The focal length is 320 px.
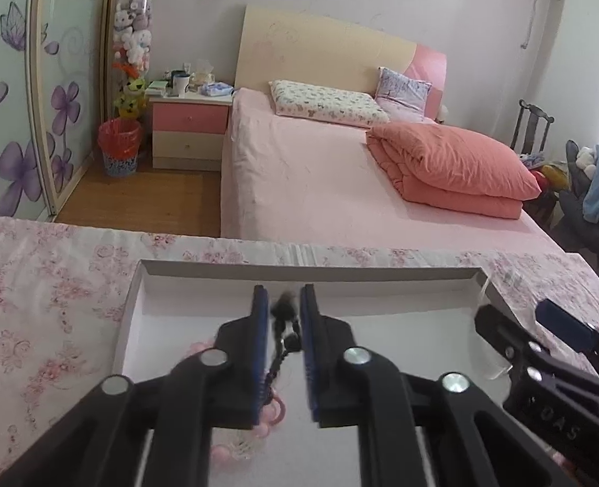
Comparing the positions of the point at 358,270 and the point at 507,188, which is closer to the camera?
the point at 358,270

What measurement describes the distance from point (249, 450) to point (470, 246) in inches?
41.07

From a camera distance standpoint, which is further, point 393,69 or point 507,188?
point 393,69

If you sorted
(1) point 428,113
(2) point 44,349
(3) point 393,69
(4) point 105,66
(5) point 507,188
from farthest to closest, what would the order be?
(1) point 428,113, (3) point 393,69, (4) point 105,66, (5) point 507,188, (2) point 44,349

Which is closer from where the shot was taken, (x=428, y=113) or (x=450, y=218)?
(x=450, y=218)

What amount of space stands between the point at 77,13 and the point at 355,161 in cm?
157.7

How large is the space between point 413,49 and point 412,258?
6.938 ft

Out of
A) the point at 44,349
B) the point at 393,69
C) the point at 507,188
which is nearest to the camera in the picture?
the point at 44,349

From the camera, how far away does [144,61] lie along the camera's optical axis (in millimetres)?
1485

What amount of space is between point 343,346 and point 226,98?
177.8 centimetres

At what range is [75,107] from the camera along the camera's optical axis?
4.233ft

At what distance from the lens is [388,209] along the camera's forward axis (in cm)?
105.9

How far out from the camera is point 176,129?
1.622 meters

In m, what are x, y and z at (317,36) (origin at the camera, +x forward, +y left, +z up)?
(1.688, -0.123, 1.264)

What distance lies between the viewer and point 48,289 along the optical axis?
205mm

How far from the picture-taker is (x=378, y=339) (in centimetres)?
24.9

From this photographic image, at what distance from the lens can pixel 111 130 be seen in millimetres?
1507

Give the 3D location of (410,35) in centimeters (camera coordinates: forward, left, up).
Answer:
(181.7, -80.4, 143.6)

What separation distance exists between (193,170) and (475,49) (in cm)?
232.7

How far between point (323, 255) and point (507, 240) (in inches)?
43.21

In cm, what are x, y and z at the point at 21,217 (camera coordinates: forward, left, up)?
(95.7, 114.2, 8.1)

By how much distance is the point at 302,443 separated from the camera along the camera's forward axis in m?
0.172

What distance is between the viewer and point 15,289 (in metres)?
0.190
